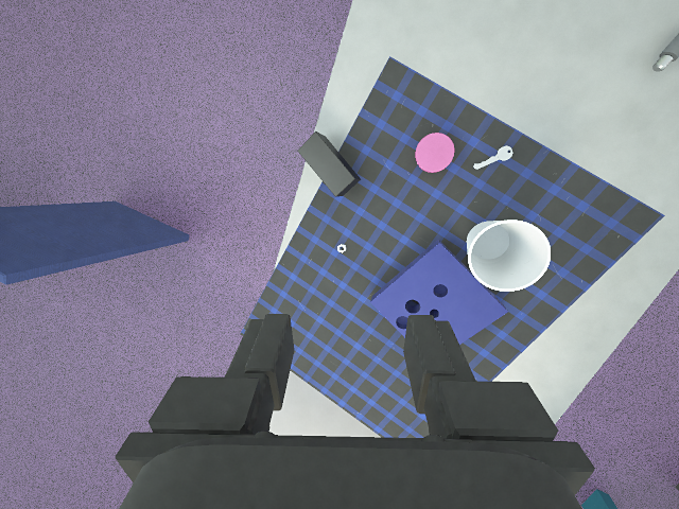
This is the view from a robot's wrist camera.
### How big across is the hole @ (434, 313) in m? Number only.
0.014

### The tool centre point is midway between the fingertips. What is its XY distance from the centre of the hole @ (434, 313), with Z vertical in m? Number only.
0.149

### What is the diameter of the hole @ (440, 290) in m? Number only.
0.021

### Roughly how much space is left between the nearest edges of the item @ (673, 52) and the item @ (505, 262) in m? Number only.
0.224

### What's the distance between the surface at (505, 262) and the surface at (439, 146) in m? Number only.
0.184

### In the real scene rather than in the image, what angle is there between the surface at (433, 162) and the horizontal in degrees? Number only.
0

